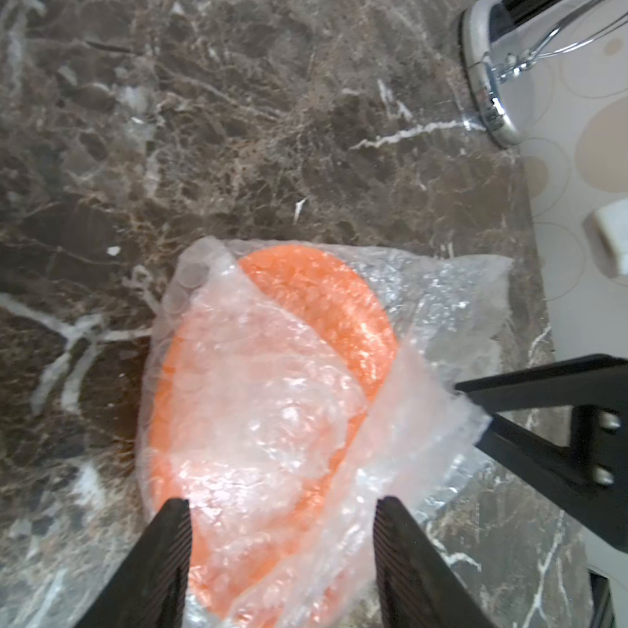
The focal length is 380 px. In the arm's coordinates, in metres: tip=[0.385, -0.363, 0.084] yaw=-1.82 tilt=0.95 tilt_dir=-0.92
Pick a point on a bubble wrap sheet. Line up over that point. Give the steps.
Bubble wrap sheet: pixel (270, 456)
Spot straight below the gripper: (186, 484)
Gap right in the picture ~ 0.029 m
Gap up in the picture ~ 0.006 m
Picture right, in the arm's axes = (cos(yaw), sin(yaw)) = (cos(-1.82), sin(-1.82)) = (-0.247, -0.969)
Picture up, in the arm's axes = (-sin(yaw), cos(yaw)) = (0.969, -0.247)
Move = gap right * picture right + gap up * picture up = 0.029 * (-0.247, -0.969) + 0.006 * (0.969, -0.247) = (-0.001, -0.030) m
Goal = tip + move = (0.385, -0.363) + (-0.001, -0.030) = (0.384, -0.393) m
Length of the move = sqrt((-0.001)**2 + (-0.030)**2) = 0.030 m
Lined up before the move (within 0.02 m)? 0.030 >= 0.02, so no
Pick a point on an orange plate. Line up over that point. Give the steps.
Orange plate: pixel (301, 276)
Spot straight below the gripper: (186, 484)
Gap right in the picture ~ 0.046 m
Gap up in the picture ~ 0.077 m
Picture right, in the arm's axes = (cos(yaw), sin(yaw)) = (cos(-1.82), sin(-1.82)) = (-0.247, -0.969)
Picture up, in the arm's axes = (-sin(yaw), cos(yaw)) = (0.969, -0.247)
Move = gap right * picture right + gap up * picture up = 0.046 * (-0.247, -0.969) + 0.077 * (0.969, -0.247) = (0.063, -0.064) m
Goal = tip + move = (0.385, -0.363) + (0.063, -0.064) = (0.448, -0.427) m
Length of the move = sqrt(0.063**2 + (-0.064)**2) = 0.090 m
Lined up before the move (within 0.02 m)? 0.090 >= 0.02, so no
